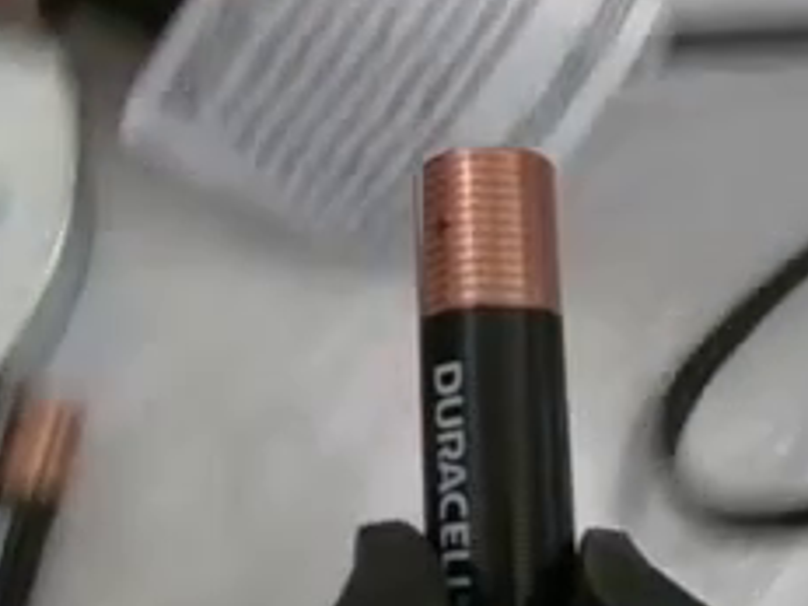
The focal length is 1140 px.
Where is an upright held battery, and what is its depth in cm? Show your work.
Location: (480, 387)
Edges: (420, 414), (563, 407)
Span in the image = √((563 - 420)² + (414 - 407)²) = 143 px
Physical span ≈ 1.3 cm
Distance = focal length · physical span / span in the image = 1140 · 1.3 / 143 = 10.4 cm
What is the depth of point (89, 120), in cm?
18.4
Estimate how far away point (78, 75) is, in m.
0.183
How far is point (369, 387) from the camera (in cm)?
18.9
